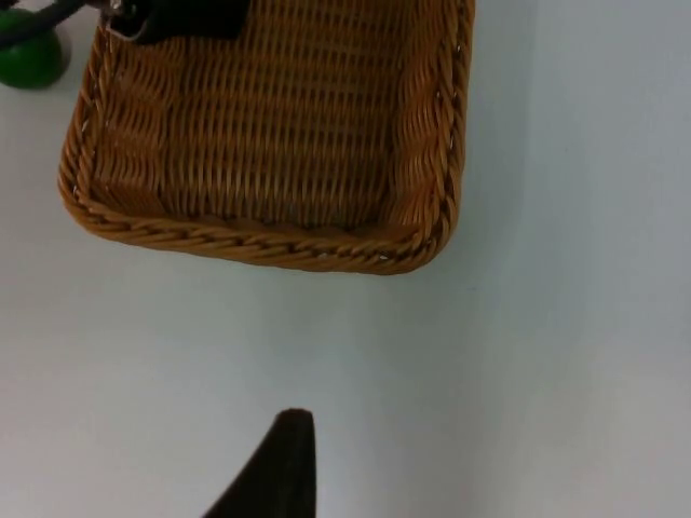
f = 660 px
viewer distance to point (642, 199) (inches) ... 15.2
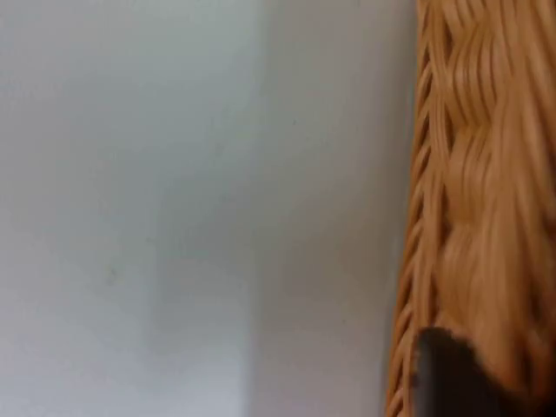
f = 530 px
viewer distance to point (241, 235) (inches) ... 6.0
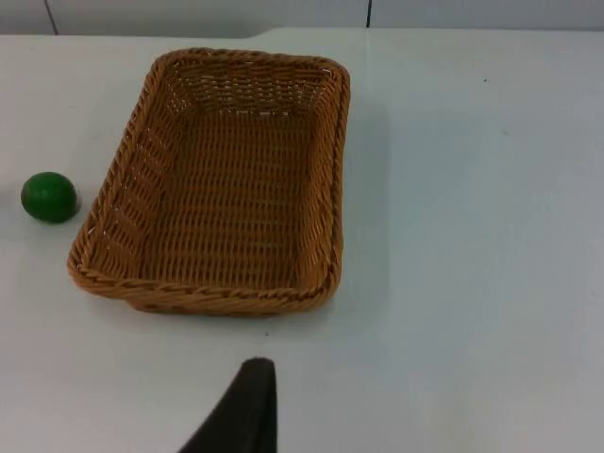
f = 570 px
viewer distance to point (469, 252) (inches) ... 20.0
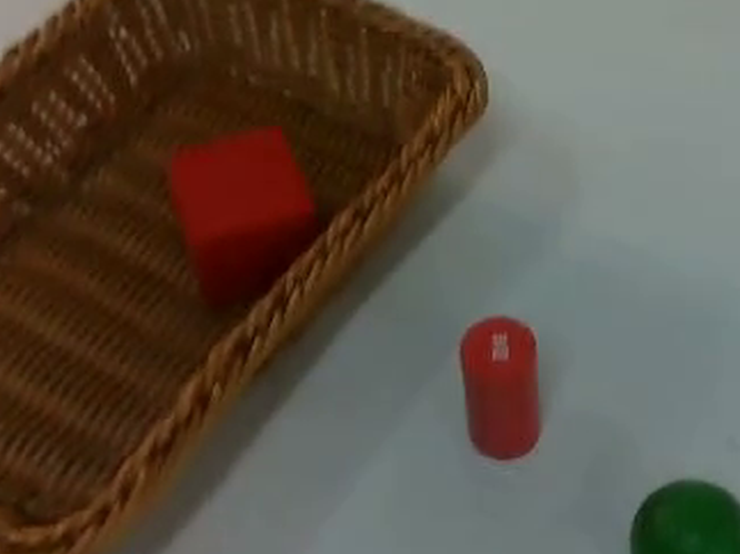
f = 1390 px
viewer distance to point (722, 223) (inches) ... 24.8
